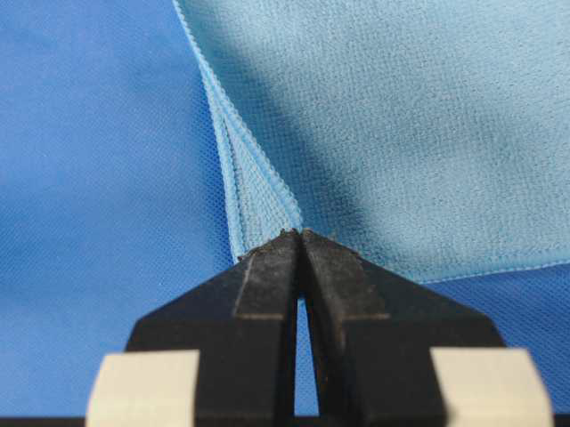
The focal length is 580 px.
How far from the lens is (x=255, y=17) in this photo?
0.195 metres

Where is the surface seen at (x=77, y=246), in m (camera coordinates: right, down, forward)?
(-0.073, 0.009, 0.208)

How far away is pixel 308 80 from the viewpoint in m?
0.192

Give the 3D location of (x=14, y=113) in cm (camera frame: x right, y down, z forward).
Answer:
(-9.9, -4.0, 21.4)

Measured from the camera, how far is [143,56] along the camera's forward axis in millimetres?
205

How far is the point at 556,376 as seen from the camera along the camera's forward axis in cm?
17.8

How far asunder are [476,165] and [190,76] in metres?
0.101

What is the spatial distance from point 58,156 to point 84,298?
53mm

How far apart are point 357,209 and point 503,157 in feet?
0.163

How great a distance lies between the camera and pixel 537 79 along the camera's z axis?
178mm

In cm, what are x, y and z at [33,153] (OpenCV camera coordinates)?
(-9.1, -2.5, 21.2)

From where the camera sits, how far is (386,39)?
18.5cm

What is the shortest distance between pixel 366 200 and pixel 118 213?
0.288 feet

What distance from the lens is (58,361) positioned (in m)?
0.206

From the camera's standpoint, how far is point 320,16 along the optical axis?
189 millimetres

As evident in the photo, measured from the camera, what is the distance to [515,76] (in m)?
0.179

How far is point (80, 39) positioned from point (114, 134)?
37 millimetres
